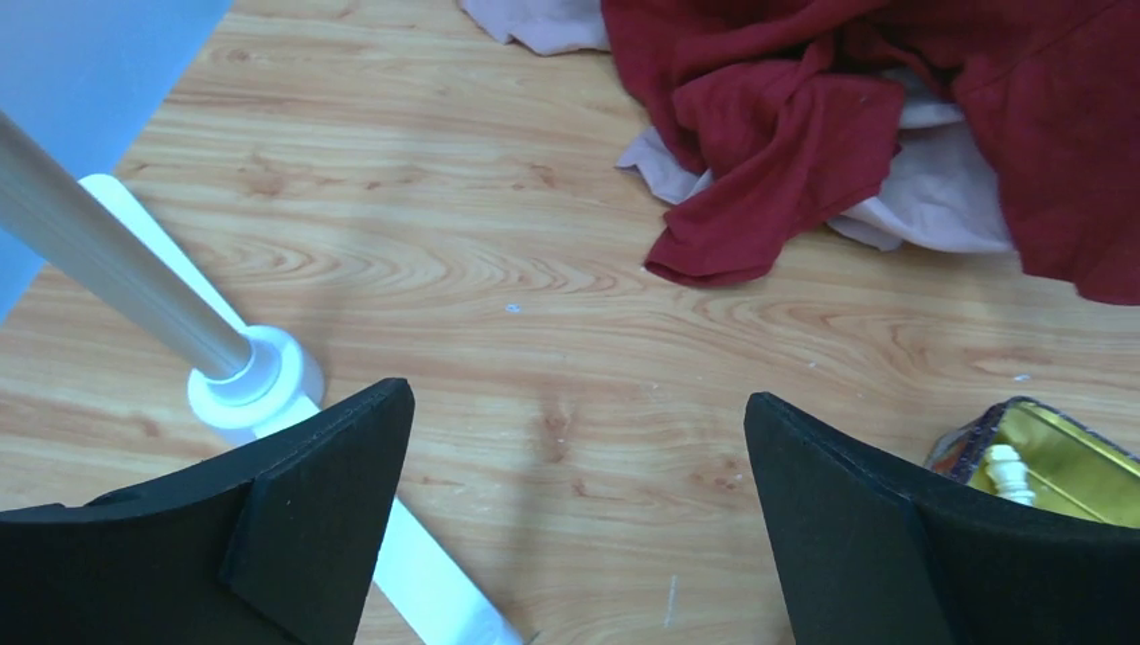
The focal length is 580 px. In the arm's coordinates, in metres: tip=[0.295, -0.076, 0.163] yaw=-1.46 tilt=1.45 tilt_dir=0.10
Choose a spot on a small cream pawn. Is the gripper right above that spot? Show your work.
Small cream pawn: pixel (1007, 470)
Where the gripper would land: (568, 538)
Error right in the image ≈ 0.212 m
Error up in the image ≈ 0.031 m
Image right, in the arm's axes = (cos(yaw), sin(yaw)) = (cos(-1.46), sin(-1.46)) = (0.111, -0.994)
Image up, in the arm's axes = (-sin(yaw), cos(yaw)) = (0.994, 0.111)
Move = error right × image right + error up × image up = 0.212 × (0.111, -0.994) + 0.031 × (0.994, 0.111) = (0.054, -0.207) m
Goal = tip + move = (0.295, -0.076) + (0.054, -0.207) = (0.349, -0.283) m
Length of the move = √(0.054² + (-0.207)²) = 0.214 m
Lined up (within 0.02 m)? 0.214 ≥ 0.02, so no
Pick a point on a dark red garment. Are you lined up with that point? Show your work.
Dark red garment: pixel (746, 70)
Where the gripper would land: (568, 538)
Error right in the image ≈ 0.091 m
Error up in the image ≈ 0.230 m
Image right, in the arm's axes = (cos(yaw), sin(yaw)) = (cos(-1.46), sin(-1.46)) = (0.111, -0.994)
Image up, in the arm's axes = (-sin(yaw), cos(yaw)) = (0.994, 0.111)
Move = error right × image right + error up × image up = 0.091 × (0.111, -0.994) + 0.230 × (0.994, 0.111) = (0.239, -0.065) m
Goal = tip + move = (0.295, -0.076) + (0.239, -0.065) = (0.534, -0.141) m
Length of the move = √(0.239² + (-0.065)²) = 0.248 m
Lined up (within 0.02 m)? 0.248 ≥ 0.02, so no
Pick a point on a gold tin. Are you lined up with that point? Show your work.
Gold tin: pixel (1082, 469)
Where the gripper would land: (568, 538)
Error right in the image ≈ 0.231 m
Error up in the image ≈ 0.025 m
Image right, in the arm's axes = (cos(yaw), sin(yaw)) = (cos(-1.46), sin(-1.46)) = (0.111, -0.994)
Image up, in the arm's axes = (-sin(yaw), cos(yaw)) = (0.994, 0.111)
Move = error right × image right + error up × image up = 0.231 × (0.111, -0.994) + 0.025 × (0.994, 0.111) = (0.050, -0.227) m
Goal = tip + move = (0.295, -0.076) + (0.050, -0.227) = (0.345, -0.303) m
Length of the move = √(0.050² + (-0.227)²) = 0.232 m
Lined up (within 0.02 m)? 0.232 ≥ 0.02, so no
